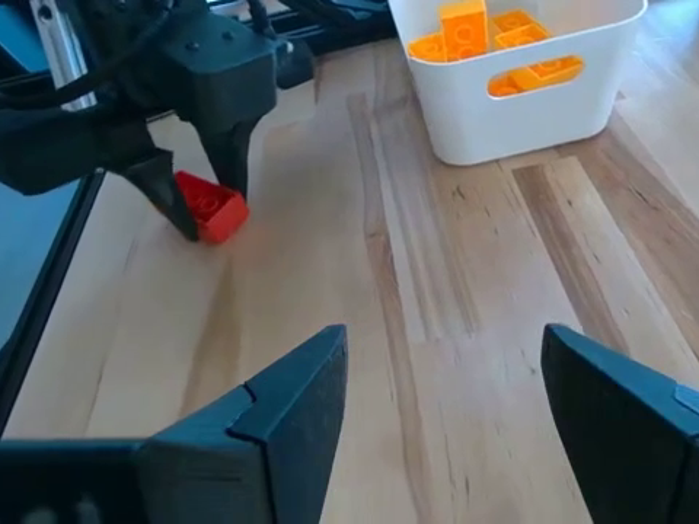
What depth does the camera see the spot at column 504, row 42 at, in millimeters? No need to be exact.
around 321 mm

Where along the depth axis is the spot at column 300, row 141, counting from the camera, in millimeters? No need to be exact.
around 381 mm

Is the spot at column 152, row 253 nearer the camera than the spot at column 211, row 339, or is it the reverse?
the spot at column 211, row 339

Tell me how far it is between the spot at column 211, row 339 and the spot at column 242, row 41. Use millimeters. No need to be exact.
around 159 mm

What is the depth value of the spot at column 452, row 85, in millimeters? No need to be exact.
around 265 mm

